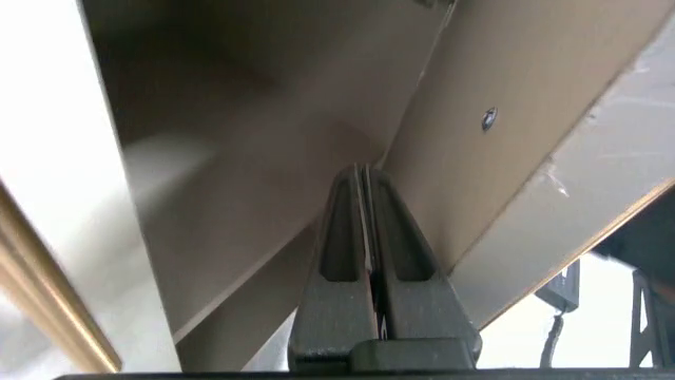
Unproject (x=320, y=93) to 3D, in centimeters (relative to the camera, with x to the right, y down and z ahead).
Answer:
(-2.0, -13.8, 47.0)

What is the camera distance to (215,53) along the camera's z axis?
52.1cm

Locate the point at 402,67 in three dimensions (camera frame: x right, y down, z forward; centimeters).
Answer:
(7.5, -14.1, 38.0)

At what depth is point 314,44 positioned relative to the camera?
43.5 cm

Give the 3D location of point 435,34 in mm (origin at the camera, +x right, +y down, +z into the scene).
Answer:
(101, -160, 342)

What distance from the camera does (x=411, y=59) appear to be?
0.368 meters

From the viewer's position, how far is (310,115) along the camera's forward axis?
18.16 inches

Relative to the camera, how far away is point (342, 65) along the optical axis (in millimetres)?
426

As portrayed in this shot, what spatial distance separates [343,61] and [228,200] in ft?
0.735

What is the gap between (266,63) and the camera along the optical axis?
19.67 inches

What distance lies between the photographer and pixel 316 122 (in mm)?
450

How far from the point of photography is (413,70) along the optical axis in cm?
37.5

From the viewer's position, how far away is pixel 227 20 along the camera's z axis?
0.499m

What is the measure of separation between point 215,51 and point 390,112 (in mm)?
296
